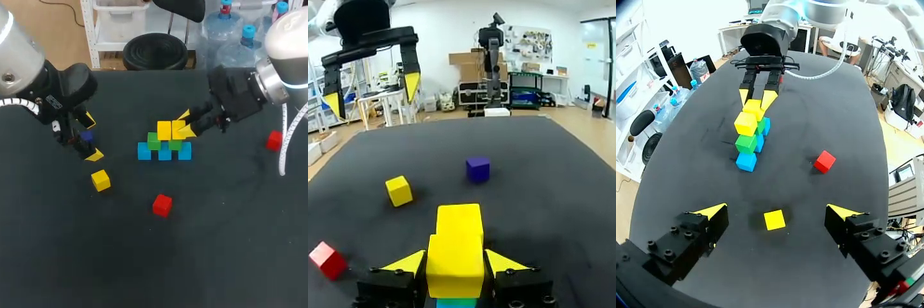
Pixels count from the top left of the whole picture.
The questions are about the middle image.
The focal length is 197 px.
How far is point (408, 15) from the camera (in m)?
2.94
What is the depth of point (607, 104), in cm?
311.5
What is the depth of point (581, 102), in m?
3.77
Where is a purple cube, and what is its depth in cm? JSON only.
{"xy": [477, 168], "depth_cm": 31.0}
